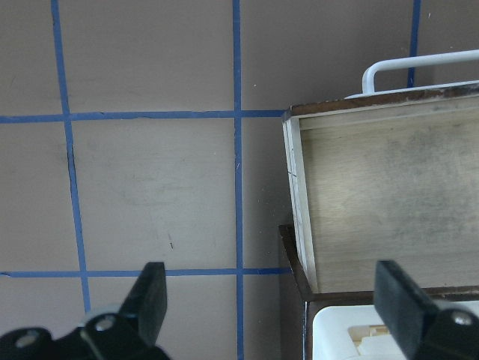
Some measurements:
Please give the horizontal and the vertical move that line up the jaws with the white handle. Report lengths in centimetres. A rough figure will do. Answer in JSON. Positive means right and down. -> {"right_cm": 17, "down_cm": -11}
How far ahead, along the approach direction, is the white handle from the gripper fingers? Report lengths in centimetres. A rough figure will do. Answer in JSON. -> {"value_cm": 21}
